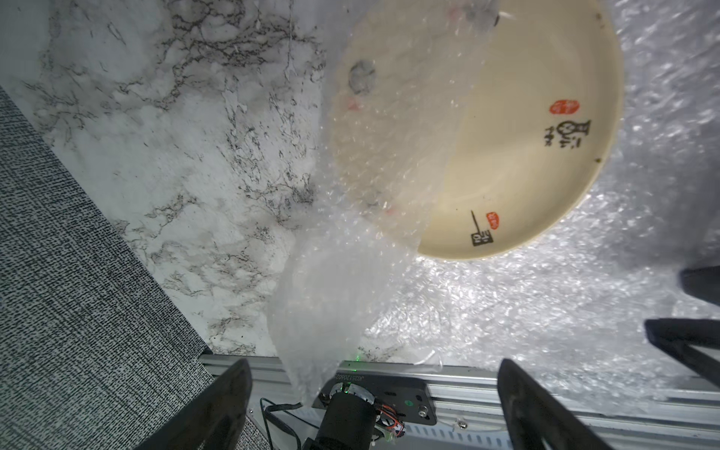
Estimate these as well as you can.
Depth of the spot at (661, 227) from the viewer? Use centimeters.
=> 14.6
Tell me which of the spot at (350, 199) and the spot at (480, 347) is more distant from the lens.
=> spot at (480, 347)
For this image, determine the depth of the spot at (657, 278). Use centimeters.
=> 16.0
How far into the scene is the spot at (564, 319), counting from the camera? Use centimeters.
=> 19.4
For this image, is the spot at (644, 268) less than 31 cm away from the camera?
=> yep
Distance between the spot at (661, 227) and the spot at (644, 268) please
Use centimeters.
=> 2.8
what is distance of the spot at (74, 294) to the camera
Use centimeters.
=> 34.4
